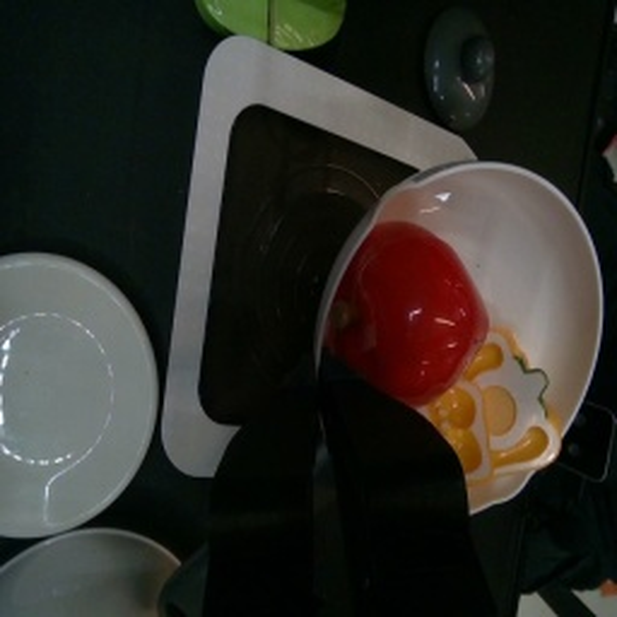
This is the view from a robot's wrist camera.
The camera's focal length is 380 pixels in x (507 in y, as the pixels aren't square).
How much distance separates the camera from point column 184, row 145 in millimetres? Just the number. 186
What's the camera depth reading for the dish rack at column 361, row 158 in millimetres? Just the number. dish rack not found
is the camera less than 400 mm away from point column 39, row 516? yes
